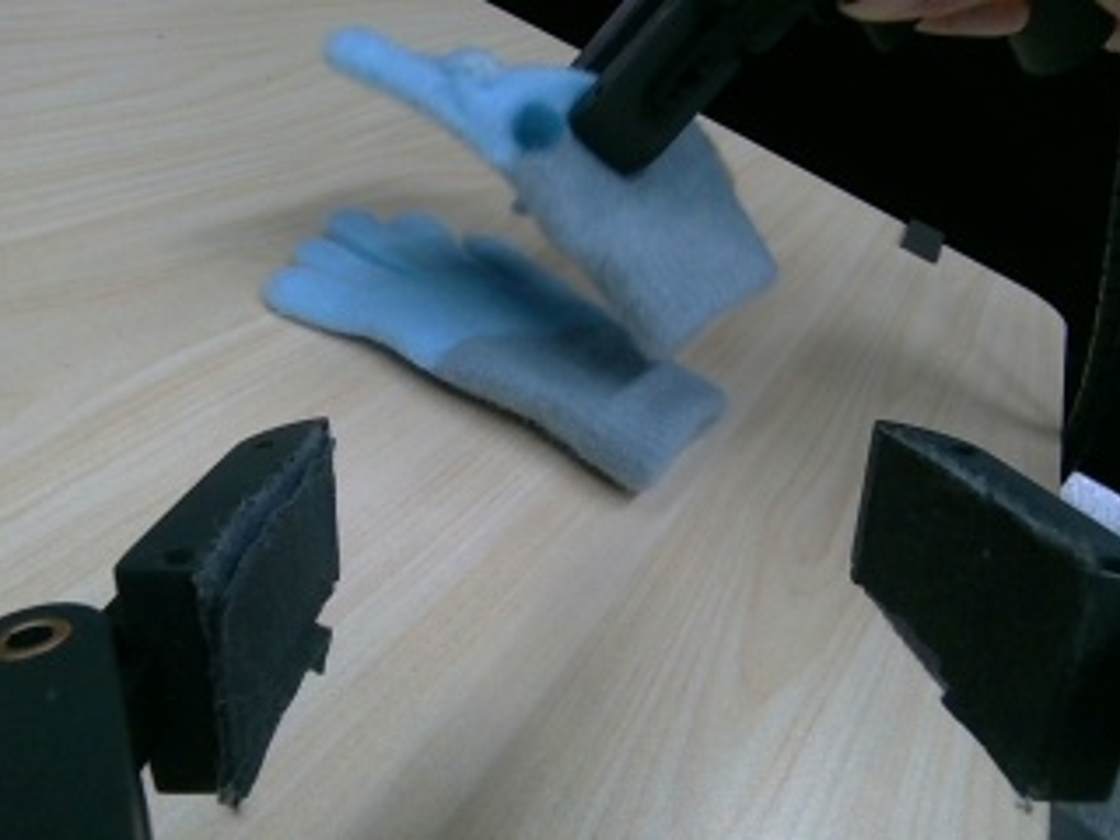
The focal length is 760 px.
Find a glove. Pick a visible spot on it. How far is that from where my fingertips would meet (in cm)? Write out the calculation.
Where the fingertips would meet: at (597, 470), depth ≈ 11.4 cm
Glove: at (446, 299), depth ≈ 22.5 cm
Forward = object depth − fingertip depth = 22.5 − 11.4 = 11.1 cm
Right of the fingertips ≈ -3.5 cm
Down from the fingertips ≈ -4.3 cm
Straight-line distance = √(forward² + right² + down²) = √(11.1² + (-3.5)² + (-4.3)²) = 12.4 cm
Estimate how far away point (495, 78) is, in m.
0.188
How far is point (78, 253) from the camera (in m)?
0.208
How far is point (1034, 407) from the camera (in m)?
0.311
